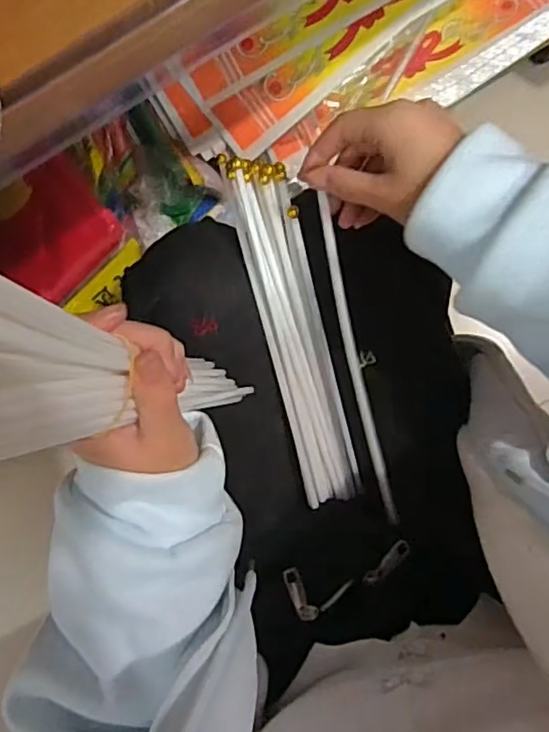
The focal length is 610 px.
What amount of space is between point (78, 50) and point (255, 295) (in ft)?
0.638

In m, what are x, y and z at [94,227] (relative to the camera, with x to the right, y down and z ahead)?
(-0.187, -0.144, 0.630)

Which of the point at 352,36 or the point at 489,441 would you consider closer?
the point at 489,441

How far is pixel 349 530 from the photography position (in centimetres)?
51.5

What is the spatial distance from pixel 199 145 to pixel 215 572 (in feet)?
1.467

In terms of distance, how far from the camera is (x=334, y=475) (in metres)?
0.503

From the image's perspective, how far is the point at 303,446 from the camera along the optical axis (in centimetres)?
48.6

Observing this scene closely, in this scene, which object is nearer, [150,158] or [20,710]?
[20,710]

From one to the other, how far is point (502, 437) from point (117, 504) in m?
0.253

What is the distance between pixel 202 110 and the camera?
612 millimetres

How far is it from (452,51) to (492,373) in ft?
1.293

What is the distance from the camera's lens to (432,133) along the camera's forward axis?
333mm

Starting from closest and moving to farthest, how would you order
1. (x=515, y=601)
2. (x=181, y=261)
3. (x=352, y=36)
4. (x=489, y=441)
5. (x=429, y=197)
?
1. (x=515, y=601)
2. (x=429, y=197)
3. (x=489, y=441)
4. (x=181, y=261)
5. (x=352, y=36)

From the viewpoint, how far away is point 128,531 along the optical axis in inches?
12.43

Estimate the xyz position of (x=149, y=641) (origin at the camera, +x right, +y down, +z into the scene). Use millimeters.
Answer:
(-66, 145, 324)

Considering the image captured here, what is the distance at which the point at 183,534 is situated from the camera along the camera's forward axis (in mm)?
331

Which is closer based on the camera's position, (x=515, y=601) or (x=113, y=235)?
(x=515, y=601)

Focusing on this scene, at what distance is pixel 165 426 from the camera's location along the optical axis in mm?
290

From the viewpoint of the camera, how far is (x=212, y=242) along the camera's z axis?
46.9cm

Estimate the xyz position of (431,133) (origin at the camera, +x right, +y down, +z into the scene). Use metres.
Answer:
(0.087, -0.129, 0.333)

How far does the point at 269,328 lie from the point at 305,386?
0.054m

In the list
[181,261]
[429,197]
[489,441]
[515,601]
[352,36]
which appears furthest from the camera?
[352,36]

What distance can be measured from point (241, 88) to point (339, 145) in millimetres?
293
